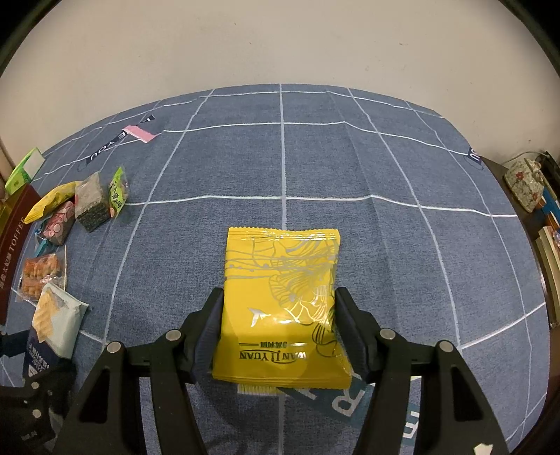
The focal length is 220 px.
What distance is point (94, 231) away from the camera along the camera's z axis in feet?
0.504

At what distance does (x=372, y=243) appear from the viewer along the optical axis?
0.472 feet

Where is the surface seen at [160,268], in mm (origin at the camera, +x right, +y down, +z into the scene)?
(-83, 21, 135)

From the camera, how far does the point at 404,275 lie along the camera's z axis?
12.9cm

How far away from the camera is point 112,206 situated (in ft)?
0.503

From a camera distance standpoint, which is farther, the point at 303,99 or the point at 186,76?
the point at 186,76

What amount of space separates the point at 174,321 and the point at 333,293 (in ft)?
0.317

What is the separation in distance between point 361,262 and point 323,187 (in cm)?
7.2

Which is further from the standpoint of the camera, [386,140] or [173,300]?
[386,140]

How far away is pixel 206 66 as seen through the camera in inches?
11.43

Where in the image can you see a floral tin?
[525,182]

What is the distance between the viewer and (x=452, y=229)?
0.492ft

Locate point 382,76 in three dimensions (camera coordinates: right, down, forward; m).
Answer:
(0.197, -0.311, 0.291)

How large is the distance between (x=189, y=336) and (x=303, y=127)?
23.9 cm

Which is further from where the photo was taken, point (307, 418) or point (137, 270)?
point (137, 270)

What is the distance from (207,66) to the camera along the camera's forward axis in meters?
0.291

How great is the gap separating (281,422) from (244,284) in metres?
0.082

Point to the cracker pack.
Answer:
(56, 319)

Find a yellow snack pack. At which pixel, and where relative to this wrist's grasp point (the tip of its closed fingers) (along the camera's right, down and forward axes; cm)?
(280,280), offset (-0.1, -1.4, -1.4)

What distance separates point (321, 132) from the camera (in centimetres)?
22.4
